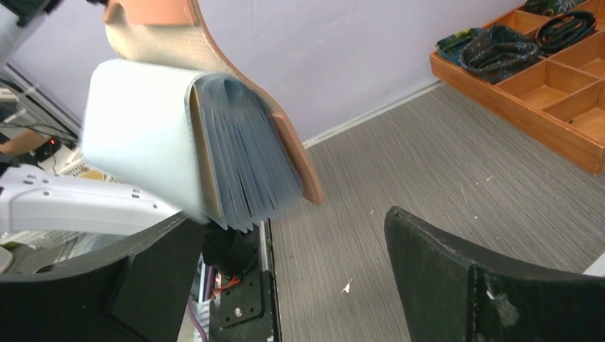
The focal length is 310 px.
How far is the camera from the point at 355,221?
1.530ft

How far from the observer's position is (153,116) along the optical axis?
0.363 ft

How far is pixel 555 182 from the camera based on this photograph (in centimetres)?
37.6

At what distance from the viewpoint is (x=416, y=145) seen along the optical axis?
1.695ft

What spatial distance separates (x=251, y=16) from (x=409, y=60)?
332 mm

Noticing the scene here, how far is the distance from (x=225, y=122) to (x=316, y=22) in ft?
1.773

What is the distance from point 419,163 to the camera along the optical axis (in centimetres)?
48.9

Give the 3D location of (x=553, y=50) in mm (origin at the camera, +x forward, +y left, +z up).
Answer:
(458, -383, 186)

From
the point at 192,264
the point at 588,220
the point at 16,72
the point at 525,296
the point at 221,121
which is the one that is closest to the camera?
the point at 525,296

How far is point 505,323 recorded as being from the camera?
0.063 metres

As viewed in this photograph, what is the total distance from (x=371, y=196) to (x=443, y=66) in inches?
11.38

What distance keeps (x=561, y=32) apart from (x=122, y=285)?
0.618 metres

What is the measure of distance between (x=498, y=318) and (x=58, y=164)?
4.578ft

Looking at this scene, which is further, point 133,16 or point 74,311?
point 133,16

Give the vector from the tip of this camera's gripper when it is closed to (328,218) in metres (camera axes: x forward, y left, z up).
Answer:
(0.344, -0.051, -0.051)

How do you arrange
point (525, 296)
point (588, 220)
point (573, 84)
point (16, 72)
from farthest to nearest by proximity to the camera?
point (16, 72)
point (573, 84)
point (588, 220)
point (525, 296)

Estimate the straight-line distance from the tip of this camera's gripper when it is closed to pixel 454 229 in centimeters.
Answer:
31.9

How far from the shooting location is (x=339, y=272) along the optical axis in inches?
16.61

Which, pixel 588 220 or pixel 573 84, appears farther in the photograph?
pixel 573 84

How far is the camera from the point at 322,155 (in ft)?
1.986

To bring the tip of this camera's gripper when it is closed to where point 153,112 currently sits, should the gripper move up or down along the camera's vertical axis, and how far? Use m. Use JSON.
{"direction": "up", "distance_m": 0.040}

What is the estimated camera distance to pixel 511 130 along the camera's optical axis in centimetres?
45.6

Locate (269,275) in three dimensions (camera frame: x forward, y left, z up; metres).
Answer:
(0.459, 0.044, -0.150)

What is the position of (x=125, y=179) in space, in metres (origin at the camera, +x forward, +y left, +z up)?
(0.132, 0.075, -0.002)

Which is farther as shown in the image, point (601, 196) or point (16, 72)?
point (16, 72)

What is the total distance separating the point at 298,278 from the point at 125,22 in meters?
0.388

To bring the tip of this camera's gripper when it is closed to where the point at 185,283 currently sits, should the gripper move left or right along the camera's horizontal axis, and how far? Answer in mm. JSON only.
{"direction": "left", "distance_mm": 43}
